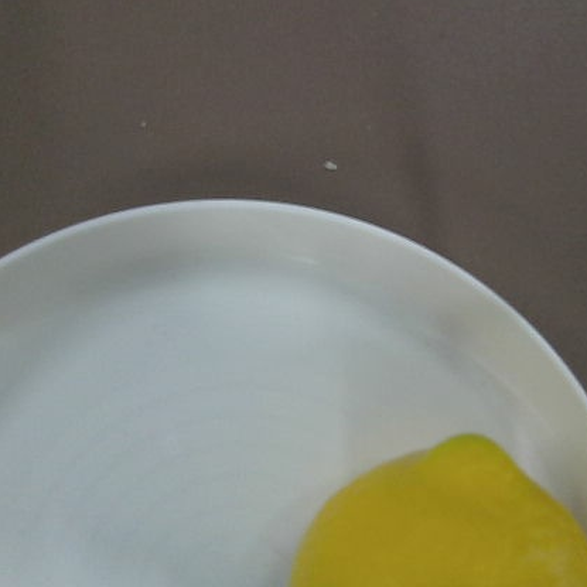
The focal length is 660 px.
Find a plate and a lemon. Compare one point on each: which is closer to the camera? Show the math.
Plate: pixel (163, 376), depth ≈ 15.1 cm
Lemon: pixel (446, 525), depth ≈ 12.5 cm
Depths: 12.5 < 15.1
Answer: lemon
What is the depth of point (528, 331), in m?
0.145
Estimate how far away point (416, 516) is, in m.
0.128
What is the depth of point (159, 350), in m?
0.151
